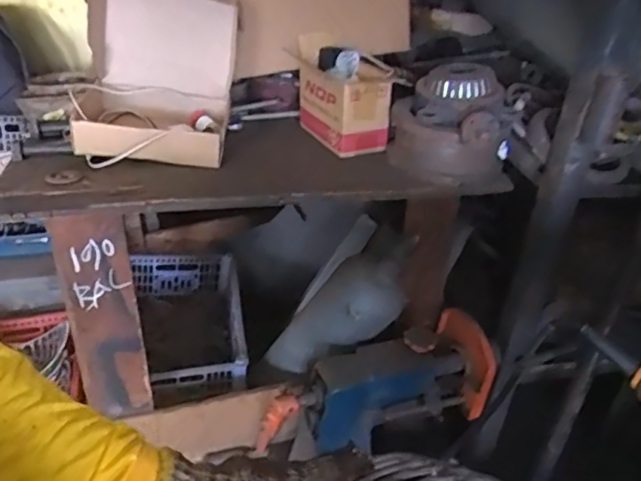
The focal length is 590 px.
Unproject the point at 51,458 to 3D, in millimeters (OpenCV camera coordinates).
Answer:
(-157, 127, 345)

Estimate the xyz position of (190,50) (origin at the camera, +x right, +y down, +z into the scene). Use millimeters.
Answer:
(-257, -376, 1166)

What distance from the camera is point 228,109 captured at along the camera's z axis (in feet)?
4.115

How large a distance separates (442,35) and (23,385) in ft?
5.274

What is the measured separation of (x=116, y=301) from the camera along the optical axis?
1088mm

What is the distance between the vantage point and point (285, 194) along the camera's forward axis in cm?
101.9

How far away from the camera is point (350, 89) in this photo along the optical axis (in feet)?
3.596

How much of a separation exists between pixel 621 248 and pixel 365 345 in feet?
1.822

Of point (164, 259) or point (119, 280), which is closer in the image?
point (119, 280)

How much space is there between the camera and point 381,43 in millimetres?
1391

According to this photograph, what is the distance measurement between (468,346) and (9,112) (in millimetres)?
1245

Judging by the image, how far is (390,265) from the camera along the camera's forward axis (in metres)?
1.166

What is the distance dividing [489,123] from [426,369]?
20.40 inches

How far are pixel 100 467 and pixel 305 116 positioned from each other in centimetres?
103.9

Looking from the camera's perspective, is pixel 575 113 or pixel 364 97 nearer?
pixel 575 113

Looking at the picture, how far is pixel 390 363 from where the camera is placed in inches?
45.90

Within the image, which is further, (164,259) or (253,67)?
(164,259)

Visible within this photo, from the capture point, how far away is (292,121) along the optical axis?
1.400m

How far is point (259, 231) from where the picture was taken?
1816 millimetres

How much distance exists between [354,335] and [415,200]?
1.185 feet

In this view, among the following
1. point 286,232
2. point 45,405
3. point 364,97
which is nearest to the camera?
point 45,405

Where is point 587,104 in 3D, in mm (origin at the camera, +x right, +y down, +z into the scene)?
(417, -212, 926)

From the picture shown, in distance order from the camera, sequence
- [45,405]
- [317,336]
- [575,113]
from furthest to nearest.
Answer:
[317,336], [575,113], [45,405]
